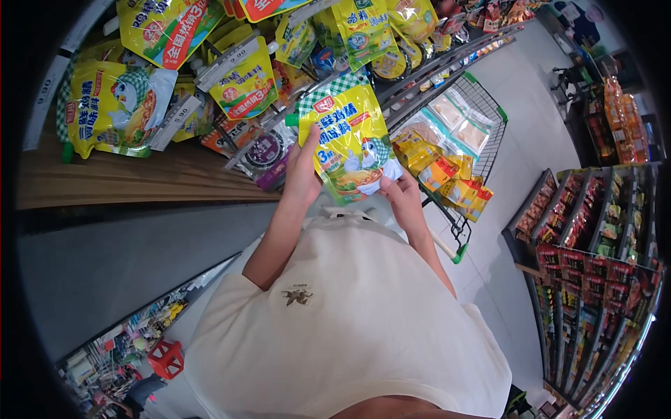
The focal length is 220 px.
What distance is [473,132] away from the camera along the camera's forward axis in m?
0.988

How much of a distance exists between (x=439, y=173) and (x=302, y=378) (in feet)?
2.846

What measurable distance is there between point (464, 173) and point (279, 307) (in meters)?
0.876

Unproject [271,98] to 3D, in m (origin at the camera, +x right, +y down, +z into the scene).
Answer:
(-0.157, -0.250, 0.396)

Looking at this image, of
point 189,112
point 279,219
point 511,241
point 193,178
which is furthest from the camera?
point 511,241

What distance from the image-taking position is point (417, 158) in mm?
815

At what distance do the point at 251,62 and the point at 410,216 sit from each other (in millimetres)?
409

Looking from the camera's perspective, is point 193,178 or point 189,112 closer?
point 189,112

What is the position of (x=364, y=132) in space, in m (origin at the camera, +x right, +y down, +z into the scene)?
(0.032, -0.128, 0.319)

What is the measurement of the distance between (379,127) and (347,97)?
0.070 m

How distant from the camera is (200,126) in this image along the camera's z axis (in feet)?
1.339

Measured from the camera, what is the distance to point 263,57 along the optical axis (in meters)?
0.285

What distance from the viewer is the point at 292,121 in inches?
11.75

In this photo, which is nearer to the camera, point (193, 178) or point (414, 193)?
point (414, 193)

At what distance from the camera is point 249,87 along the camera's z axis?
33.3cm

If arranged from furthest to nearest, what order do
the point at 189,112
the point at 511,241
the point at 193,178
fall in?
the point at 511,241 → the point at 193,178 → the point at 189,112

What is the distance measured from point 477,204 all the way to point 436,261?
525 millimetres

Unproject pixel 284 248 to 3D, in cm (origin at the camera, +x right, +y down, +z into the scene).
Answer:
(-11.1, 6.4, 38.8)

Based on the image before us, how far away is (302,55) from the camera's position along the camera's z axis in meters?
0.394

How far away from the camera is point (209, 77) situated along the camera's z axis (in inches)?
7.96

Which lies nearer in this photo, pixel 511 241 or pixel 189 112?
pixel 189 112

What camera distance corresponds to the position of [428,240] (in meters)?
0.407

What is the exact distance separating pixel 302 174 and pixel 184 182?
0.375m
